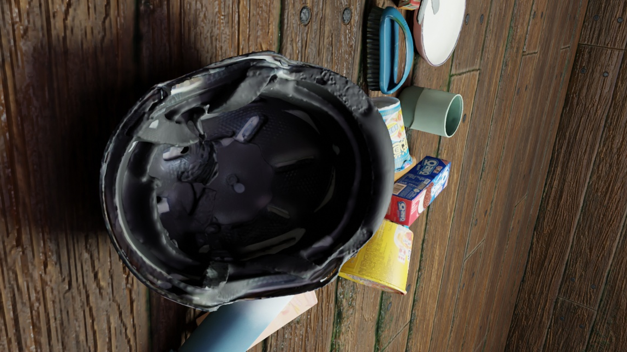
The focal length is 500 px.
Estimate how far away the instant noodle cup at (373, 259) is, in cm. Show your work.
Edges: (338, 273), (406, 292)
Physical size across the line of sight ≈ 12.7 cm
Size in pixels = √((406 - 338)² + (292 - 273)²) = 71 px
Distance from the camera = focal length · physical size / size in pixels = 500 · 12.7 / 71 = 89.4 cm
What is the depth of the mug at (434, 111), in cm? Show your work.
Edges: (398, 98), (463, 112)
Physical size across the line of sight ≈ 12.7 cm
Size in pixels = √((463 - 398)² + (112 - 98)²) = 66 px
Distance from the camera = focal length · physical size / size in pixels = 500 · 12.7 / 66 = 96.2 cm
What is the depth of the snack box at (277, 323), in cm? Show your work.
Edges: (197, 323), (317, 298)
Physical size across the line of sight ≈ 16.7 cm
Size in pixels = √((317 - 197)² + (323 - 298)²) = 123 px
Distance from the camera = focal length · physical size / size in pixels = 500 · 16.7 / 123 = 67.9 cm
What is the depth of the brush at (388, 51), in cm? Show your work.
Edges: (390, 6), (390, 94)
Physical size across the line of sight ≈ 14.1 cm
Size in pixels = 94 - 6 = 88 px
Distance from the camera = focal length · physical size / size in pixels = 500 · 14.1 / 88 = 80.1 cm
